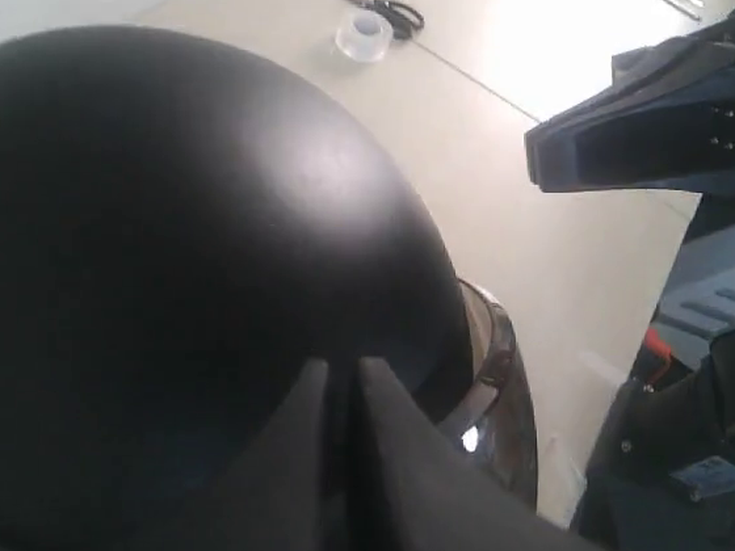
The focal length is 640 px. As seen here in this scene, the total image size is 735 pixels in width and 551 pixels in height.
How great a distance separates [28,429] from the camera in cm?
13.8

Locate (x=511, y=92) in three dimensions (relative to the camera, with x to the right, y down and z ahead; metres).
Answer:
(0.195, -0.248, 0.877)

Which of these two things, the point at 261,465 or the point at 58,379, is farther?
the point at 58,379

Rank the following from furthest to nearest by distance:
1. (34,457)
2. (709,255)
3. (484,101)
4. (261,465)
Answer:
(709,255), (484,101), (34,457), (261,465)

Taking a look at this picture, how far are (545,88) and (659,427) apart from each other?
51.4cm

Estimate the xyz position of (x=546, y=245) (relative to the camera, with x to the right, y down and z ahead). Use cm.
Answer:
(20.2, -3.4, 73.5)

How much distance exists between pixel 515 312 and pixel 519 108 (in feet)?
1.079

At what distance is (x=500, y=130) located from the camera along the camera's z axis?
827mm

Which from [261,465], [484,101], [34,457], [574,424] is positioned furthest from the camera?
[484,101]

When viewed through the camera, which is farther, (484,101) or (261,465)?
(484,101)

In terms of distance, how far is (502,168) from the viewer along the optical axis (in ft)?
2.584

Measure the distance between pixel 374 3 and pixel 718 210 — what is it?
0.759 meters

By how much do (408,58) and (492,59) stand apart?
131mm

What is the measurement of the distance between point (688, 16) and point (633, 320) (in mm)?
702

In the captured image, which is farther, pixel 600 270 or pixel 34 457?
pixel 600 270

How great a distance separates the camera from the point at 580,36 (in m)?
1.001

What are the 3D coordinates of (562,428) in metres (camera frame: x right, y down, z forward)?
(0.181, 0.142, 0.612)

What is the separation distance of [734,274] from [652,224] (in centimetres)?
50.8

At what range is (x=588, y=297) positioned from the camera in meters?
0.708

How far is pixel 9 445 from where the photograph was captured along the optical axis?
0.137 metres

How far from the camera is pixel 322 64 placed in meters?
0.806

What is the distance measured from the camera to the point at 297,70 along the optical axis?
0.788 metres

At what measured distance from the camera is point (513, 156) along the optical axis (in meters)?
0.805
